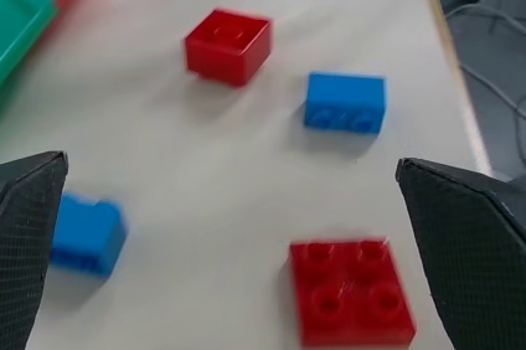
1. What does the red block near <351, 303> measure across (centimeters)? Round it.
Something like 3 cm.
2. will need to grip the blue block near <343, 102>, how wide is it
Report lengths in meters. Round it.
My estimate is 0.03 m.
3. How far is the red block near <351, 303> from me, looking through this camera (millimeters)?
About 143 mm from the camera.
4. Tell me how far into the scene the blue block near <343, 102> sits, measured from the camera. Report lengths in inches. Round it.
Roughly 8 in.
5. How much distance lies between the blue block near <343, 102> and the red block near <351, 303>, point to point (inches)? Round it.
approx 3 in
